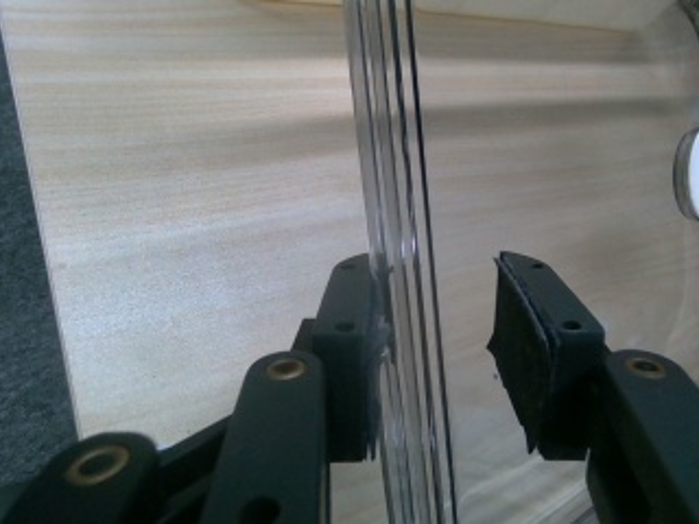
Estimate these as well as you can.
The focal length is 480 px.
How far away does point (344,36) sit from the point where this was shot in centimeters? 19.3 cm.
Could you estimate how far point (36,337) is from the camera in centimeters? 68.7 cm.
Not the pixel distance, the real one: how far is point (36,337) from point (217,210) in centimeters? 67.3 cm.
